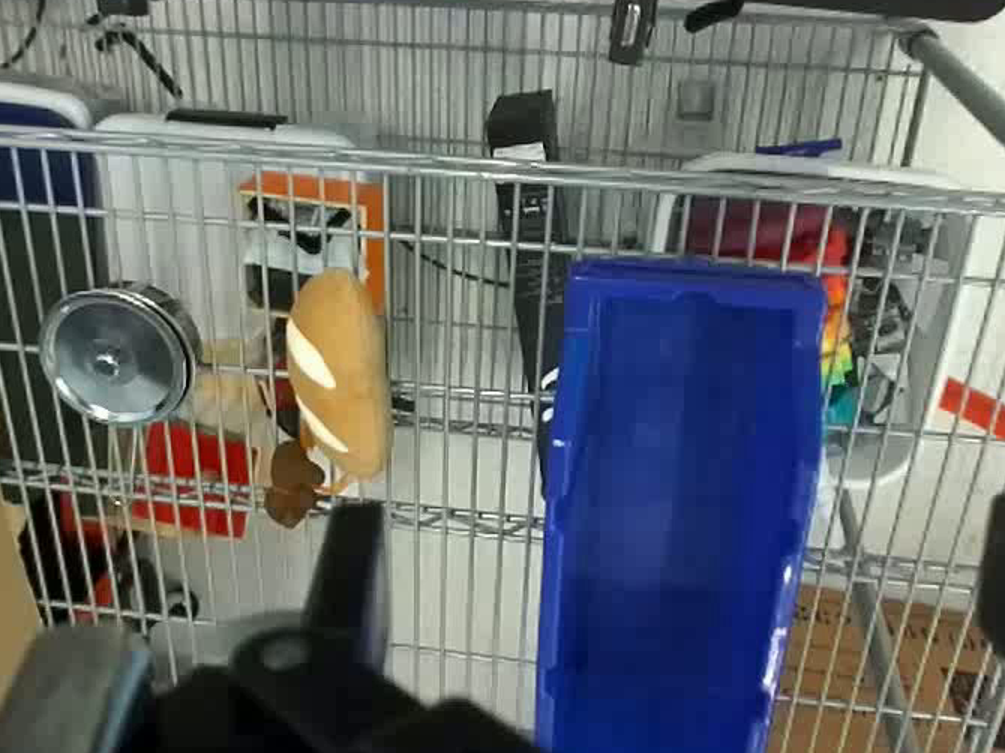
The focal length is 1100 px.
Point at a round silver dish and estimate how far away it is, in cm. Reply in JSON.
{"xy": [119, 353], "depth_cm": 70.9}
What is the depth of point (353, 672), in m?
0.112
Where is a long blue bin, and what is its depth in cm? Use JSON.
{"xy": [689, 512], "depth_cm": 71.1}
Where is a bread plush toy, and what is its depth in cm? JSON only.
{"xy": [341, 371], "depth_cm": 65.2}
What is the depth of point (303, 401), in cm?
67.7
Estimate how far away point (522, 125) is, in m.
1.179
